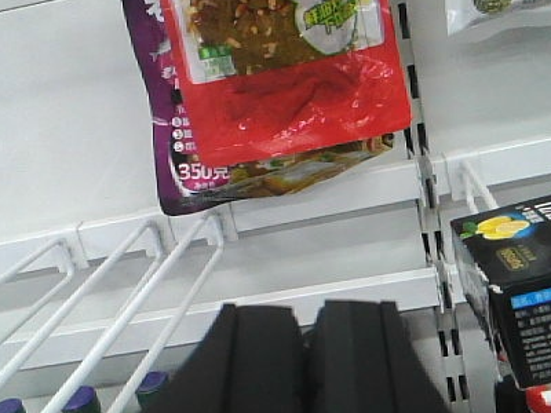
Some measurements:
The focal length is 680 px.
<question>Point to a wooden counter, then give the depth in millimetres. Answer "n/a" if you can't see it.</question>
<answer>n/a</answer>
<question>Can the camera see the red-green pouch right now?</question>
<answer>yes</answer>
<question>How far apart, point to point, are point <227, 76> and point <174, 147>? In millimetres, please. Reply in plain English.</question>
<answer>I get 67 mm.</answer>
<question>Which is the far one, point <480, 215> or point <416, 79>? Reply in plain English.</question>
<answer>That's point <416, 79>.</answer>
